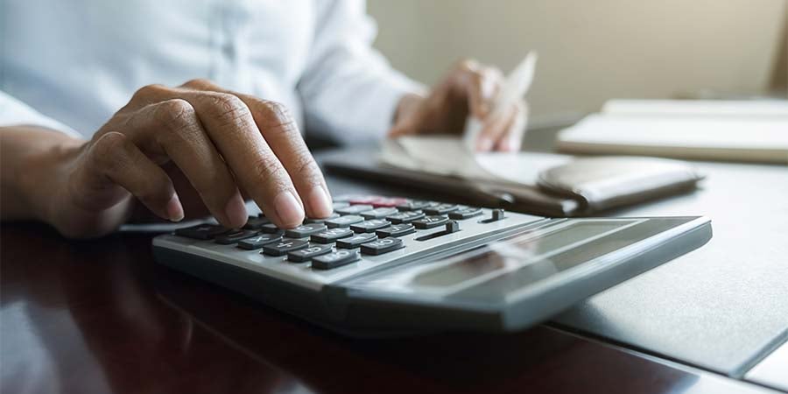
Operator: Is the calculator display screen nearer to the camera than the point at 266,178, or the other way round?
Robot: The calculator display screen.
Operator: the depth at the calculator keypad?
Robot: Around 14.0 inches.
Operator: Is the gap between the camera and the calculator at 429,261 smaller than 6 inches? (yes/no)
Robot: No.
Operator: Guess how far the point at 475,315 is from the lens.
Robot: Around 10.2 inches.
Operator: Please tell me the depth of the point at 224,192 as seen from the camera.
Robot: Around 15.1 inches.
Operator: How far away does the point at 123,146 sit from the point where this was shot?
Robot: Around 15.5 inches.
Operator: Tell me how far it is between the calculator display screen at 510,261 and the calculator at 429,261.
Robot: Around 1.1 inches.
